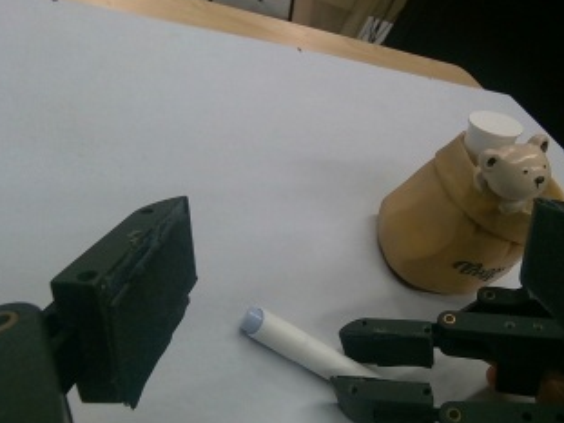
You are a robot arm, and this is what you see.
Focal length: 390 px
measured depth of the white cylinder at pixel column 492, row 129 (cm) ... 18.1
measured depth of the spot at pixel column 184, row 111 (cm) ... 25.1
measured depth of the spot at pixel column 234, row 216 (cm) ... 21.1
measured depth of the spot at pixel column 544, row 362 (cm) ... 14.9
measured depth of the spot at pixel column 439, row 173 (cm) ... 20.3
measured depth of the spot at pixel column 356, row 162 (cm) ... 29.1
